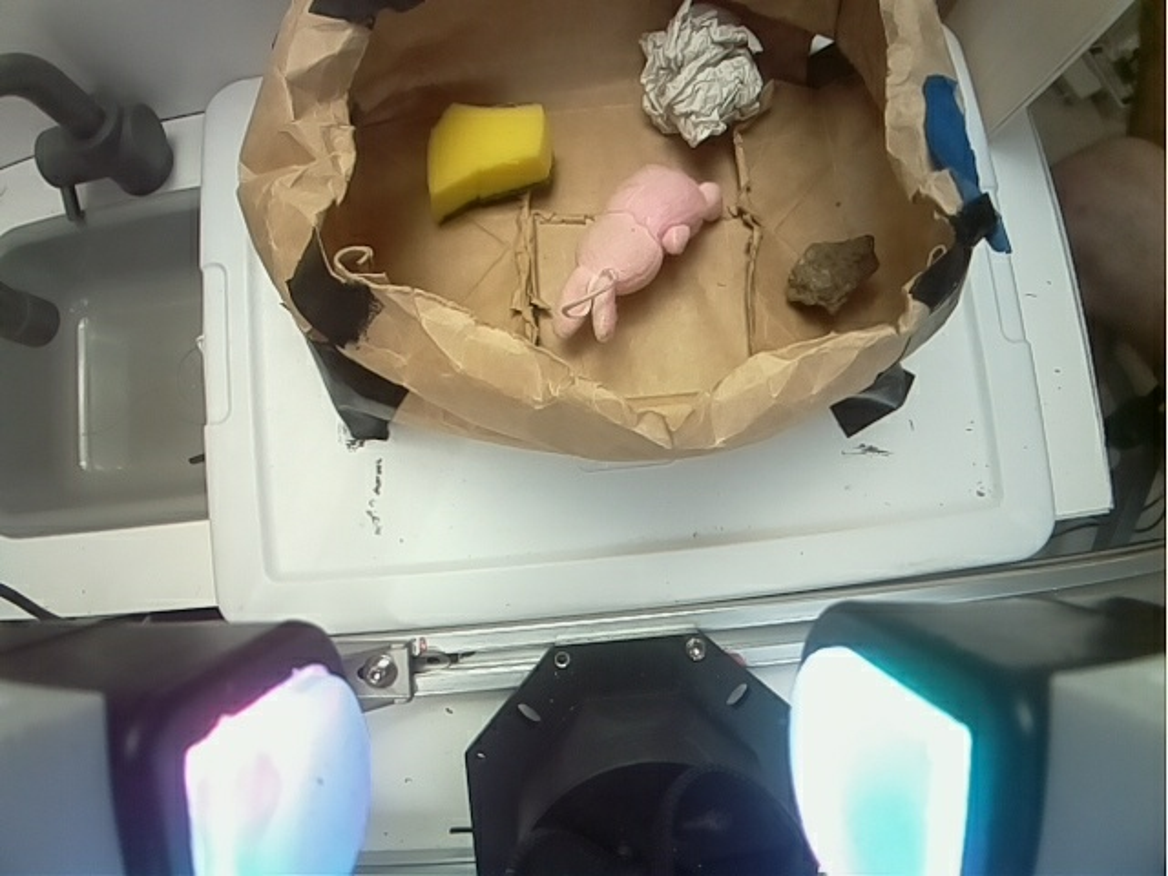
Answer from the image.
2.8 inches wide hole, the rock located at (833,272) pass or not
Yes.
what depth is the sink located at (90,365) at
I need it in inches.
Approx. 13.0 inches.
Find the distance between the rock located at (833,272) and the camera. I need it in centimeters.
Approx. 26.6 centimeters.
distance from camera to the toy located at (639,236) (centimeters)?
Approx. 25.3 centimeters.
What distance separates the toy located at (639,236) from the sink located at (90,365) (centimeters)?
Approx. 31.6 centimeters.
